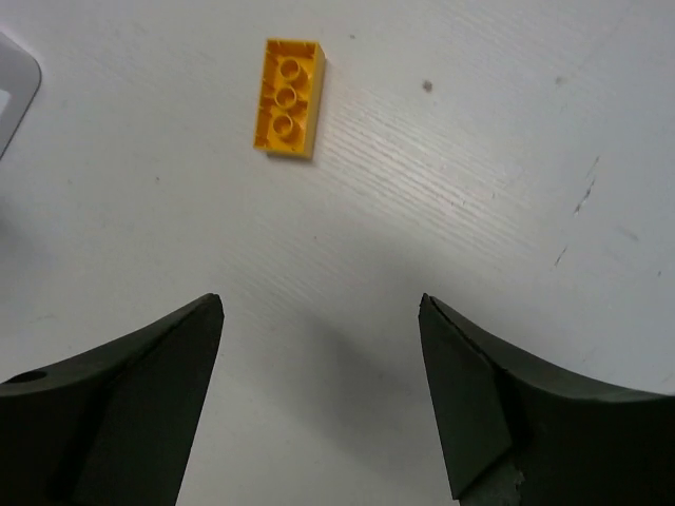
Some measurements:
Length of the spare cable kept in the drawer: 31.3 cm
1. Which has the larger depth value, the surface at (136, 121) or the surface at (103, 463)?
surface at (136, 121)
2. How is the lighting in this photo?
The lighting is rather dim, with soft shadows on the surface.
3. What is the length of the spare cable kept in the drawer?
31.3 cm
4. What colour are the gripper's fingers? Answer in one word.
Black
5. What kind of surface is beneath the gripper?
A scuffed, whitish-grey flat surface
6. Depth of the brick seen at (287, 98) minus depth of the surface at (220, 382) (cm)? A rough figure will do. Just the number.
-4
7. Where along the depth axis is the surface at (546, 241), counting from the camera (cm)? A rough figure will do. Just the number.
24
